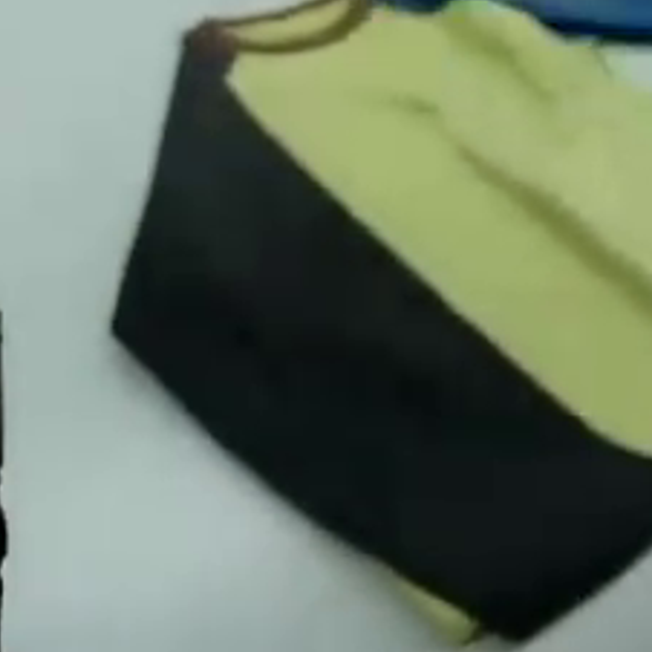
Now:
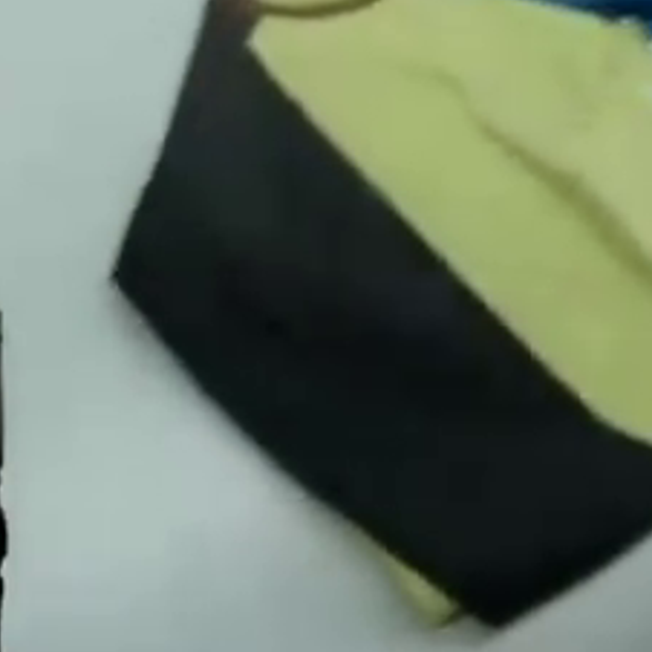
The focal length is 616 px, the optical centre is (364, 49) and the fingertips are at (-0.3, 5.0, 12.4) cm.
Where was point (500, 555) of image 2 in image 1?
[504, 567]
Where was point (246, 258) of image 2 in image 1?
[245, 290]
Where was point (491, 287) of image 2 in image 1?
[480, 308]
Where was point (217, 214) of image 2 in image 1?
[207, 254]
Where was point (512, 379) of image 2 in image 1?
[504, 393]
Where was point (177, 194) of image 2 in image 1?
[168, 231]
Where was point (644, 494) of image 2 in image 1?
[645, 500]
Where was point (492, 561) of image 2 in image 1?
[500, 576]
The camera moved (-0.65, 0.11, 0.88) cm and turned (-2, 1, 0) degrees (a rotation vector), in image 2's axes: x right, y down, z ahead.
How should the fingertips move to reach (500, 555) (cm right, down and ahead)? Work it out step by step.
Match in image 1: (504, 567)
Lens distortion: too large to triangulate
Estimated depth ≈ 15.0 cm
Right of the camera ≈ 4.6 cm
Down from the camera ≈ 16.9 cm
From the fingertips = (right, down, depth) − fingertips = (4.6, 16.9, 15.0) − (-0.3, 5.0, 12.4) = (4.9, 11.9, 2.6) cm
Would closing now pinch that exact spot? no
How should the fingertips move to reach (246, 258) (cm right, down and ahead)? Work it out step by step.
Match in image 1: (245, 290)
Lens distortion: too large to triangulate
Estimated depth ≈ 25.2 cm
Right of the camera ≈ -5.1 cm
Down from the camera ≈ 9.0 cm
From the fingertips = (right, down, depth) − fingertips = (-5.1, 9.0, 25.2) − (-0.3, 5.0, 12.4) = (-4.8, 4.0, 12.8) cm
Would closing now pinch that exact spot? no
